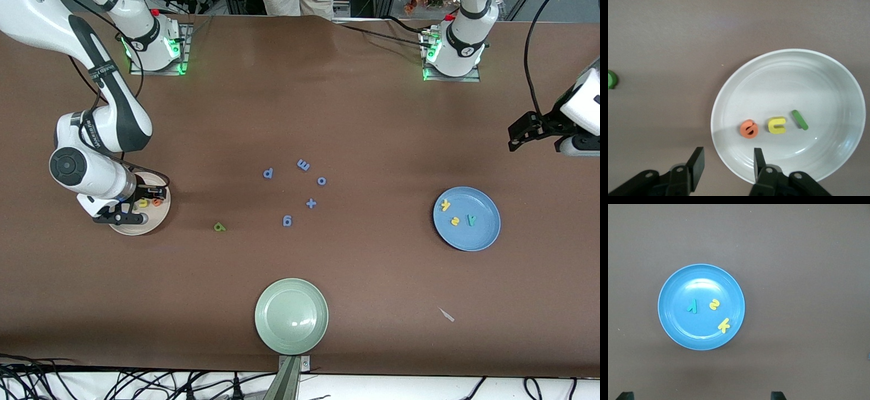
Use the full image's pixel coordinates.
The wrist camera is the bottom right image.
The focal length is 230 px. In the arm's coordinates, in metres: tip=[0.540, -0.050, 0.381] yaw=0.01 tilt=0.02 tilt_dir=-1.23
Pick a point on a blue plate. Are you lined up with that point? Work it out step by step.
Blue plate: at (674, 325)
Where the gripper would land: (712, 318)
Error right in the picture: about -0.088 m
Error up in the picture: about -0.013 m
Picture right, in the arm's axes = (cos(yaw), sin(yaw)) = (cos(0.01), sin(0.01)) = (1.000, 0.010)
Picture up, in the arm's axes = (-sin(yaw), cos(yaw)) = (-0.010, 1.000)
Move = error right * picture right + error up * picture up = -0.088 * (1.000, 0.010) + (-0.013) * (-0.010, 1.000) = (-0.088, -0.014) m
New position = tip + move = (0.540, -0.050) + (-0.088, -0.014) = (0.452, -0.064) m
Distance to move = sqrt((-0.088)^2 + (-0.014)^2) = 0.089 m
Lined up (within 0.02 m)? 0.089 >= 0.02, so no
